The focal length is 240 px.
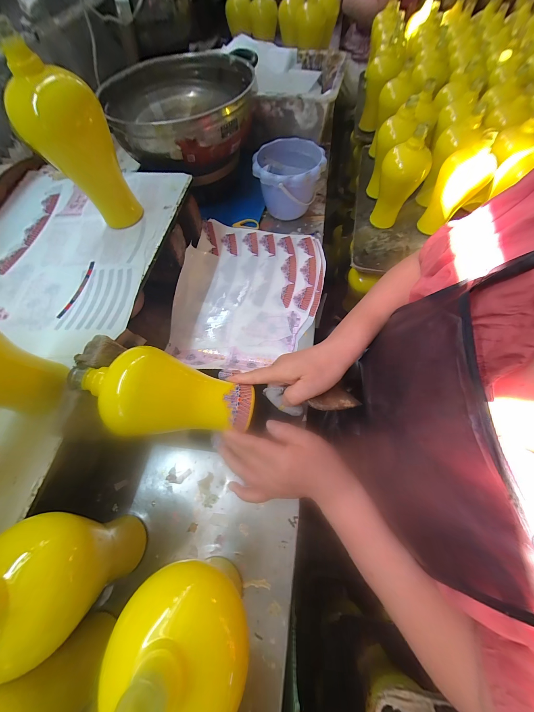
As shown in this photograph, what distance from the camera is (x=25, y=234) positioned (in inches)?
17.07

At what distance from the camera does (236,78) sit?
0.56 m

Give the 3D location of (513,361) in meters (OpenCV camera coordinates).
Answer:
(0.178, 0.004, 0.171)

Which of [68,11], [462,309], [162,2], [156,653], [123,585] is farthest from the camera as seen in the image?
[162,2]

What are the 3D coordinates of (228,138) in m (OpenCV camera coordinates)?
(-0.080, -0.449, 0.489)

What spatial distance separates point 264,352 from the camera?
44.3cm

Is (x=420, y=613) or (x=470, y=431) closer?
(x=470, y=431)

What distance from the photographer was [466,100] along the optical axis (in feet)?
1.97

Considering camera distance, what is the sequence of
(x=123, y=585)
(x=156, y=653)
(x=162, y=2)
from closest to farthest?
(x=156, y=653), (x=123, y=585), (x=162, y=2)

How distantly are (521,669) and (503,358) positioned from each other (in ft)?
0.75

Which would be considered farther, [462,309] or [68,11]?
[68,11]

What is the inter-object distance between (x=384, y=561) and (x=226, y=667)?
0.17m

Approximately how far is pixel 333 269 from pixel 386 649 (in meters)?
1.11

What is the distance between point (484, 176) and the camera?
0.51 metres

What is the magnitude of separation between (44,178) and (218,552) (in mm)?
782

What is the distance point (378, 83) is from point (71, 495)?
4.527 feet

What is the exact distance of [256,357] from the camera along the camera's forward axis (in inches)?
17.28

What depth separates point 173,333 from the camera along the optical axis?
1.513 feet

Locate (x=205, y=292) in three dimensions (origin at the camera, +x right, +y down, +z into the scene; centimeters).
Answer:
(-13.3, -13.6, 51.0)

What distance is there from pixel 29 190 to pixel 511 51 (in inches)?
56.28

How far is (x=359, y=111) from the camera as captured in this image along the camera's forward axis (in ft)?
3.72

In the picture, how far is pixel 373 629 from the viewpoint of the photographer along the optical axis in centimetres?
49.5

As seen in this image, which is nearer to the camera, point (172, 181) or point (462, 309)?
point (462, 309)
